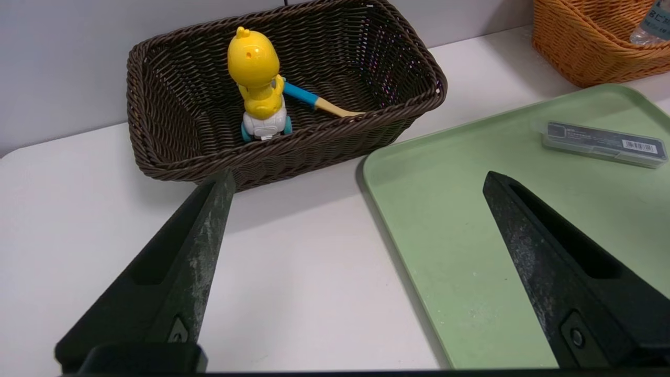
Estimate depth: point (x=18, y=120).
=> 41.1 cm
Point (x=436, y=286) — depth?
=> 31.7 cm
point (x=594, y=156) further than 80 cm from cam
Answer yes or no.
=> no
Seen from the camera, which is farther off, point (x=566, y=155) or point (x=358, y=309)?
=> point (x=566, y=155)
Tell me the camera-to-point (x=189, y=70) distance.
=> 40.3 cm
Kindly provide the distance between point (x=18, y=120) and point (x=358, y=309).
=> 46.7 cm
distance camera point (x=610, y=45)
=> 37.6 cm
